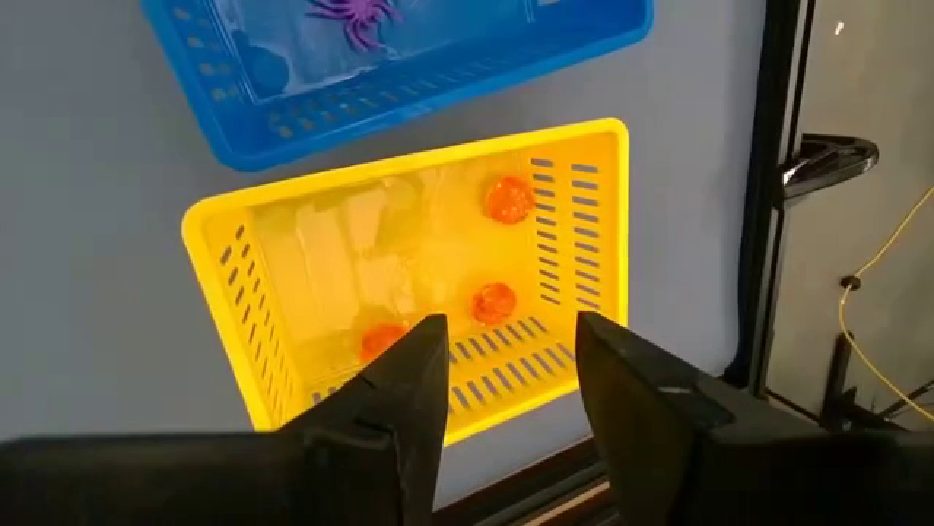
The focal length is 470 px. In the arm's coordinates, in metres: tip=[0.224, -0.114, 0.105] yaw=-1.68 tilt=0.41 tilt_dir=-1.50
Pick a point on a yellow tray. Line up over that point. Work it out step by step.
Yellow tray: at (345, 249)
Spot straight below the gripper: (387, 237)
Error right in the picture ~ -0.019 m
Error up in the picture ~ -0.004 m
Picture right, in the arm's axes = (cos(yaw), sin(yaw)) = (cos(-1.68), sin(-1.68)) = (-0.109, -0.994)
Picture up, in the arm's axes = (-sin(yaw), cos(yaw)) = (0.994, -0.109)
Move = error right * picture right + error up * picture up = -0.019 * (-0.109, -0.994) + (-0.004) * (0.994, -0.109) = (-0.002, 0.019) m
Goal = tip + move = (0.224, -0.114) + (-0.002, 0.019) = (0.222, -0.095) m
Length of the move = sqrt((-0.002)**2 + 0.019**2) = 0.019 m
Lined up before moving (within 0.02 m)? 0.019 < 0.02, so yes
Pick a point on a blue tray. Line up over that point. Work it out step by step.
Blue tray: at (294, 94)
Spot straight below the gripper: (387, 237)
Error right in the picture ~ -0.034 m
Error up in the picture ~ 0.059 m
Picture right, in the arm's axes = (cos(yaw), sin(yaw)) = (cos(-1.68), sin(-1.68)) = (-0.109, -0.994)
Picture up, in the arm's axes = (-sin(yaw), cos(yaw)) = (0.994, -0.109)
Move = error right * picture right + error up * picture up = -0.034 * (-0.109, -0.994) + 0.059 * (0.994, -0.109) = (0.062, 0.027) m
Goal = tip + move = (0.224, -0.114) + (0.062, 0.027) = (0.286, -0.087) m
Length of the move = sqrt(0.062**2 + 0.027**2) = 0.068 m
Lined up before moving (within 0.02 m)? 0.068 >= 0.02, so no
